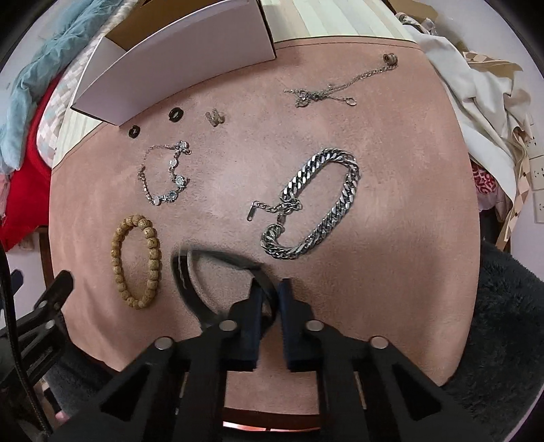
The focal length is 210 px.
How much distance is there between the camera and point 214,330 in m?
0.076

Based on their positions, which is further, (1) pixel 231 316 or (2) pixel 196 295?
(2) pixel 196 295

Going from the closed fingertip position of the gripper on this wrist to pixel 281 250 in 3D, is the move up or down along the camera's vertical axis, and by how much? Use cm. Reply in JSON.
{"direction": "up", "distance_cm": 2.5}

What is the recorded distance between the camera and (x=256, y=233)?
0.136 m

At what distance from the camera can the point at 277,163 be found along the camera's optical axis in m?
0.133

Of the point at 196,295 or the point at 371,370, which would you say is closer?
the point at 371,370

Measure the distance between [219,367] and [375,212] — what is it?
119 mm

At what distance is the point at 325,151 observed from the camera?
0.406ft

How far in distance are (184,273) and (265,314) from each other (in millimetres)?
68

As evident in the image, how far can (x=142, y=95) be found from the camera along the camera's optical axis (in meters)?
0.135

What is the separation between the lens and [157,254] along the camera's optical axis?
0.150m

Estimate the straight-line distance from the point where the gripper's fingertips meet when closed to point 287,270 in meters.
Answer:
0.015

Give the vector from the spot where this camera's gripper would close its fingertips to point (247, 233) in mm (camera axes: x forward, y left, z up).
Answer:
(8, 16, 35)

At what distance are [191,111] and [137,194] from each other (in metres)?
0.087

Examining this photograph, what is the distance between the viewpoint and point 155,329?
157 millimetres

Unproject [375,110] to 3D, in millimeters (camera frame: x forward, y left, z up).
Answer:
(118, -74, 86)

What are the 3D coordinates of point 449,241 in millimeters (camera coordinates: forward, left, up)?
(109, -127, -7)

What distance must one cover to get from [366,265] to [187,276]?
4.96 inches

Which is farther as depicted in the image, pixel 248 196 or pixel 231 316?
pixel 248 196

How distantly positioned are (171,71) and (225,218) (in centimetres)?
13.2

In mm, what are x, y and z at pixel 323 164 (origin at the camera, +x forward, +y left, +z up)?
(126, -33, 42)

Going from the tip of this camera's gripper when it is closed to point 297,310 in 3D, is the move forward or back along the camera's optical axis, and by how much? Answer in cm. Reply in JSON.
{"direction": "back", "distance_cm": 3.6}

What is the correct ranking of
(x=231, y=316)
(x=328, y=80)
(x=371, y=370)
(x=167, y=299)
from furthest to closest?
(x=167, y=299)
(x=328, y=80)
(x=231, y=316)
(x=371, y=370)

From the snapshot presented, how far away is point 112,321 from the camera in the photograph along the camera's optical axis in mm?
173

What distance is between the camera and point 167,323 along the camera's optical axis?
0.154 meters

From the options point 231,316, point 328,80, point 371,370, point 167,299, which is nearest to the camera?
point 371,370

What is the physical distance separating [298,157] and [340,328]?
0.117 meters
